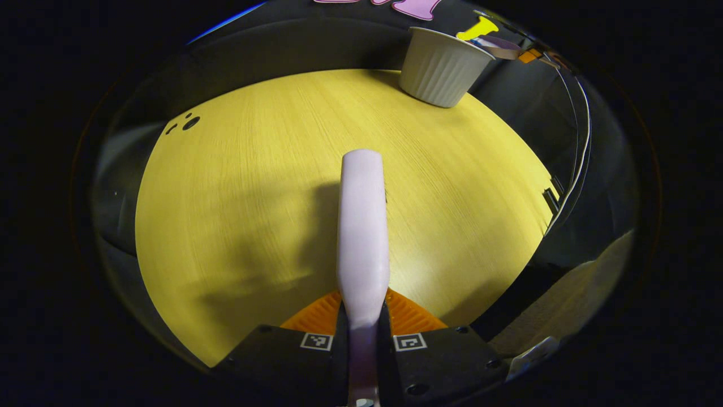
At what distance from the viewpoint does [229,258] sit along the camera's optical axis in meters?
0.153

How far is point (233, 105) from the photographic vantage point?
258mm

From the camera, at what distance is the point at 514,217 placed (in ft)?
0.784

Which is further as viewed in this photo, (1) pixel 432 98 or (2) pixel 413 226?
(1) pixel 432 98

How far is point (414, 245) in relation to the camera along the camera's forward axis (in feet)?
0.636

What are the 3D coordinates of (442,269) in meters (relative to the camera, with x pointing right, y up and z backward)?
(0.096, -0.088, -0.185)

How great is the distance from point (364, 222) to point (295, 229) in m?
0.098

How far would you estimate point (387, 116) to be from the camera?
0.935ft

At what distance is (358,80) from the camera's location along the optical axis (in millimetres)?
344

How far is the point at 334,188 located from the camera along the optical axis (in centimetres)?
20.9

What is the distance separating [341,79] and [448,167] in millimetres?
339

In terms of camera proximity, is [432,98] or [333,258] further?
[432,98]

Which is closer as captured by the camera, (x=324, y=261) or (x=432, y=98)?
(x=324, y=261)

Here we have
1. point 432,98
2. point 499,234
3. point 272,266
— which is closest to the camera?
point 272,266

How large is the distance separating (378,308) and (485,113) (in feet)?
2.063

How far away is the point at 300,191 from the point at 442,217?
7.04 inches

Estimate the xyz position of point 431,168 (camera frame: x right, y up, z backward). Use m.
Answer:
(0.102, 0.058, -0.247)

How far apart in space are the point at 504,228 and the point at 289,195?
32.3 centimetres

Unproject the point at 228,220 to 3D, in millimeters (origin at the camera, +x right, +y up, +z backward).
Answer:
(-156, -21, -171)

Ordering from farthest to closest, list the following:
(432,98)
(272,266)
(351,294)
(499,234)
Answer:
(432,98) > (499,234) > (272,266) > (351,294)

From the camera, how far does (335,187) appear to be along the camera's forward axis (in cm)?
21.0

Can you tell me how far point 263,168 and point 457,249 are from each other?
0.273m

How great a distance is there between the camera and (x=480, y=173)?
0.265 metres
